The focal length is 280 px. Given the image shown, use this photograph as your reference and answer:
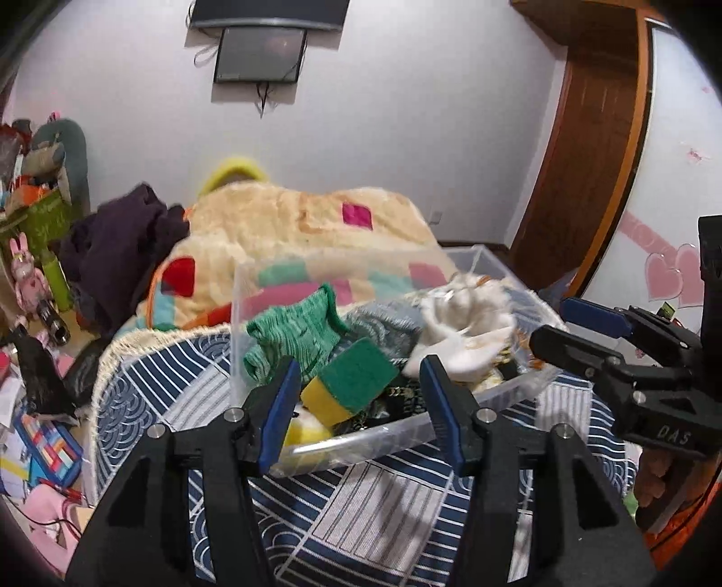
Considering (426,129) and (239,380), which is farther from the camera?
(426,129)

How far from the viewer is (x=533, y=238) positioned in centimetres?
194.5

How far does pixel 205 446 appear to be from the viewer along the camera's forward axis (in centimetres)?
6.0

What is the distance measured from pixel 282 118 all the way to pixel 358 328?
4.311 ft

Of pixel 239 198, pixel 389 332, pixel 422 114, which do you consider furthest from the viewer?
pixel 422 114

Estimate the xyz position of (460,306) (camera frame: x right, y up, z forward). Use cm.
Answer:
(6.3, -0.9, 17.1)

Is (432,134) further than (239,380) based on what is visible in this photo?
Yes

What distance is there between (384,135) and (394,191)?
363mm

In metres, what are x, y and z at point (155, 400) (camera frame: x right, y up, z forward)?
(-0.180, -0.096, 0.180)

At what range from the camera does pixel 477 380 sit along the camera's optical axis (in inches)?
6.57

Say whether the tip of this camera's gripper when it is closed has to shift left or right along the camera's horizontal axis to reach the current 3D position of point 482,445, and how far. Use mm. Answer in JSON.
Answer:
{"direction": "right", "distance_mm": 36}

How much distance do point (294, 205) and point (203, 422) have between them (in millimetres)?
580

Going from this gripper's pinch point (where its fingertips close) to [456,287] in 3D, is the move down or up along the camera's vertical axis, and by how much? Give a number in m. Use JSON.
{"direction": "up", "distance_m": 0.037}

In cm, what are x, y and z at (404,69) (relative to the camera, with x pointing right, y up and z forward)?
(23.2, 119.8, 113.1)

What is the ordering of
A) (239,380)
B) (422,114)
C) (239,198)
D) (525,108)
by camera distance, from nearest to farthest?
(239,380) < (239,198) < (422,114) < (525,108)

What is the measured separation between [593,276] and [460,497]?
137.5 centimetres

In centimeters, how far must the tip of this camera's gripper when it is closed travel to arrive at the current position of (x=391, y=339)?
8.7

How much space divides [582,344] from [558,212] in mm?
2194

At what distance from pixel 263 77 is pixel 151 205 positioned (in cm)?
89.1

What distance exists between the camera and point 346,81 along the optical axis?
1104 millimetres

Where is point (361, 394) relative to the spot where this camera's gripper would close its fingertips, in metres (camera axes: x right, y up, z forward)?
(0.000, -0.025, 0.023)

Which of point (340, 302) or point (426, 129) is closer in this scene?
point (340, 302)

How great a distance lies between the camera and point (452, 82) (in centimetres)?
123.8

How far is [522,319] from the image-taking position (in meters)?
0.23

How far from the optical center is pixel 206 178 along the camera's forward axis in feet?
3.86

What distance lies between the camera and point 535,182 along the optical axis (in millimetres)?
1836

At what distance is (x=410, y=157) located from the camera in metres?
1.50
